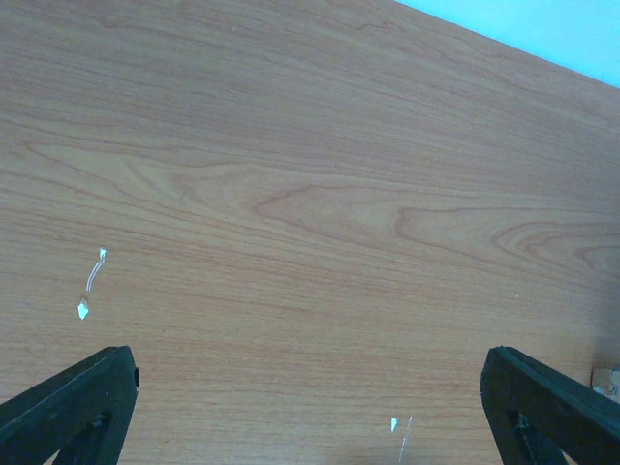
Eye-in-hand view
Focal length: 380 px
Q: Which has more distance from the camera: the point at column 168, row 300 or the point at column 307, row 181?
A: the point at column 307, row 181
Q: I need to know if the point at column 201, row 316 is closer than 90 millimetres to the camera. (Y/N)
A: N
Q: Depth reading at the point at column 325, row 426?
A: 238 millimetres
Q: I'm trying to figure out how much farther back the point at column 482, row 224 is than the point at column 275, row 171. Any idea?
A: 50 millimetres
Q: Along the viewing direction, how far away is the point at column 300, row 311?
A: 247 millimetres
